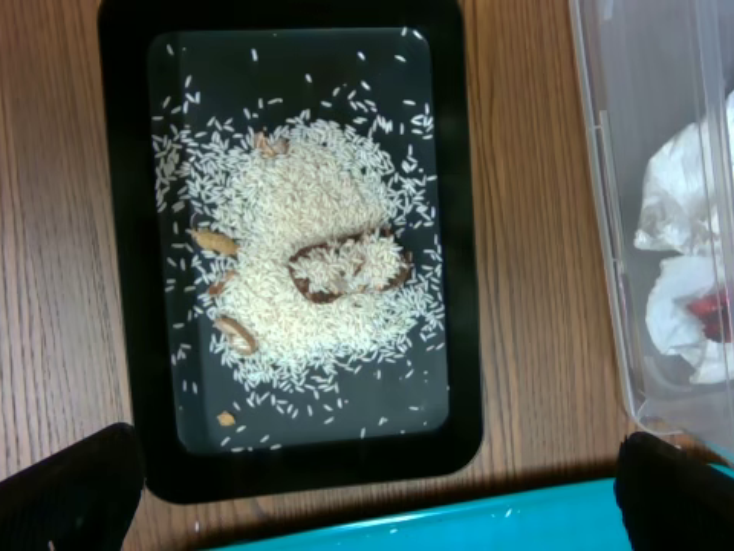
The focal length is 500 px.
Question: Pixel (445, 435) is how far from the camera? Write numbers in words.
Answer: Twelve inches

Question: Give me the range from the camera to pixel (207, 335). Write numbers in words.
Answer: Twelve inches

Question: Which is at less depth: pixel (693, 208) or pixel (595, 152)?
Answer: Pixel (693, 208)

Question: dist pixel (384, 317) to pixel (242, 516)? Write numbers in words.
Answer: Six inches

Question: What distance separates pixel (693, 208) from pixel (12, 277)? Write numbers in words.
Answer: Fifteen inches

